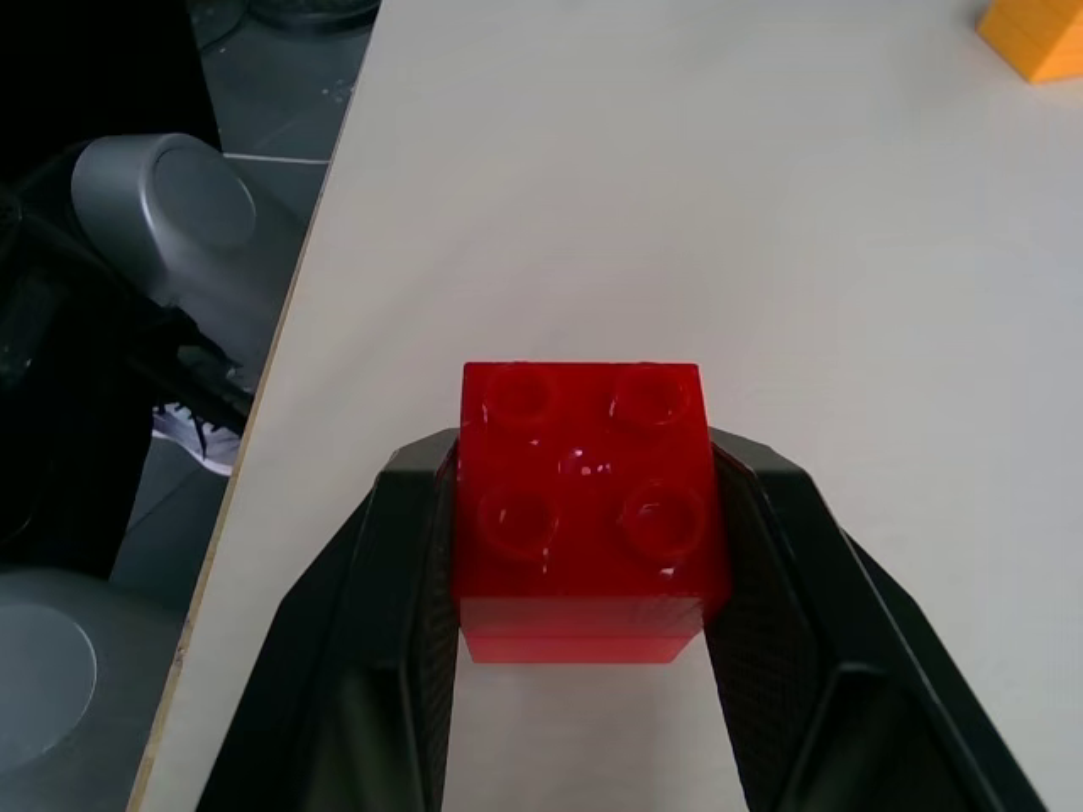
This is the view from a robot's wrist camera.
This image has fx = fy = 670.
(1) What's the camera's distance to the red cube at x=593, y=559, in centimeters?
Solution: 7.6 centimeters
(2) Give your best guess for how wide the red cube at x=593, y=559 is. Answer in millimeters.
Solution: 31 millimeters
